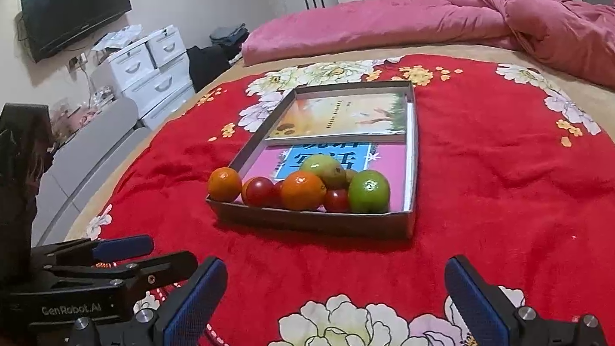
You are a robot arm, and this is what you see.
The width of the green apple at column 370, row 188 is 1.5 in.
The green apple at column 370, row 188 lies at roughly 9.0 in from the camera.
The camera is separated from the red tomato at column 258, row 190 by 9.8 in.
